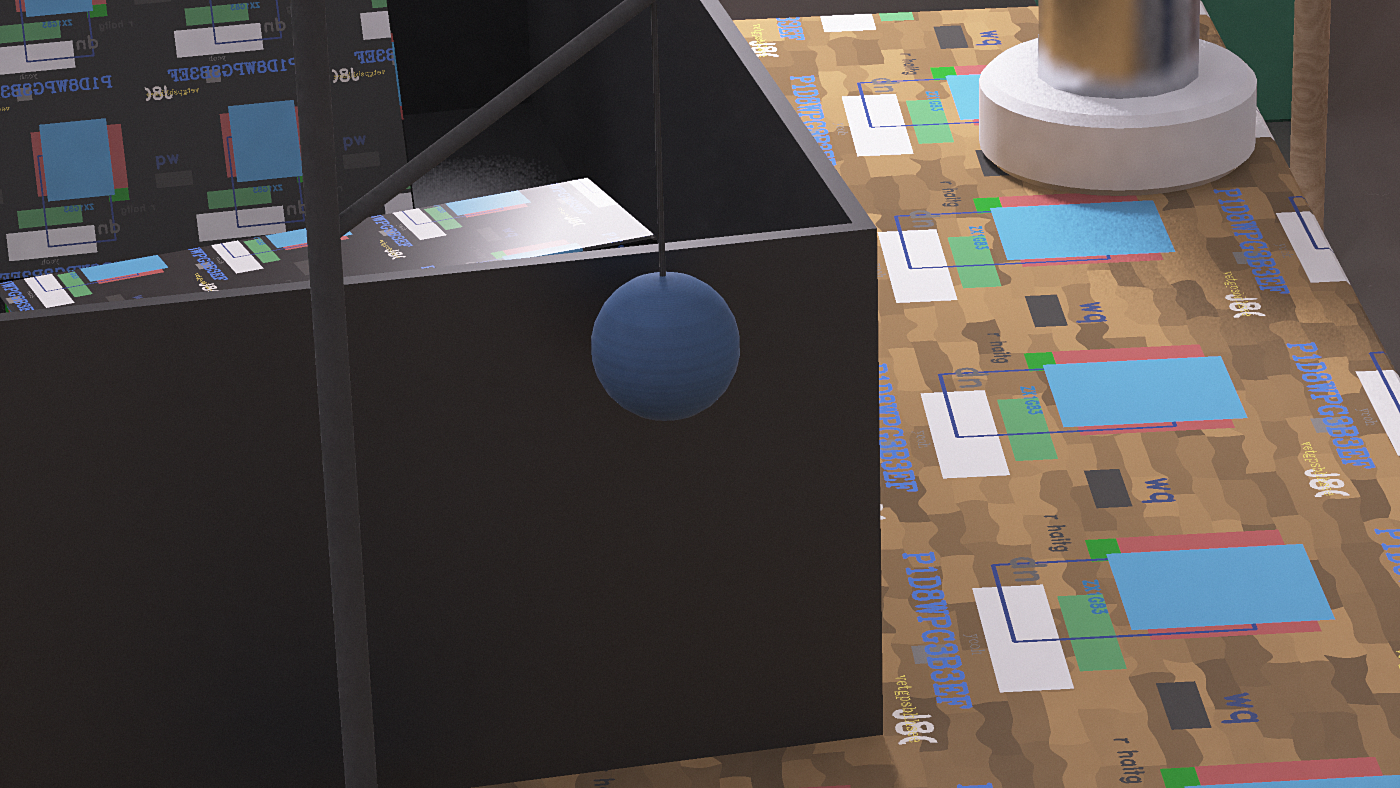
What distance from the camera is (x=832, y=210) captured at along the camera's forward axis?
1287 millimetres

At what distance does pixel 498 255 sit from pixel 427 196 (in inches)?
17.80

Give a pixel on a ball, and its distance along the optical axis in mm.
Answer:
[665, 346], 1198 mm

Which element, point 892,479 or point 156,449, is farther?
point 892,479

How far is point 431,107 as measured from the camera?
1847 mm

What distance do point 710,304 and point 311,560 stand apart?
150 mm

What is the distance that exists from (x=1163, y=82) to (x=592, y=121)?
9.40 inches

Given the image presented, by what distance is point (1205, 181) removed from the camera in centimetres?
174.8

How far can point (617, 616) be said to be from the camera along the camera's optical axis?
1.29m

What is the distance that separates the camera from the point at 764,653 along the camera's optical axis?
130.6cm

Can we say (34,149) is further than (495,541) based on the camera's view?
Yes

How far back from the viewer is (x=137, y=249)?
5.259ft

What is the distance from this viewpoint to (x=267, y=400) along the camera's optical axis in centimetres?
123.8

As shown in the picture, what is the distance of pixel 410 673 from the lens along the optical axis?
4.208 feet

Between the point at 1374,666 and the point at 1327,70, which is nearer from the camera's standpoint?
the point at 1374,666

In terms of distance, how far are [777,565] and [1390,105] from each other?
2.57 meters

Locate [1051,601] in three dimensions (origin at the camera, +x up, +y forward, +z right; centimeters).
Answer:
(-6.9, 140.7, 11.6)

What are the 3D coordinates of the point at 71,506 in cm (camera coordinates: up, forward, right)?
(-3.3, 123.8, -18.3)
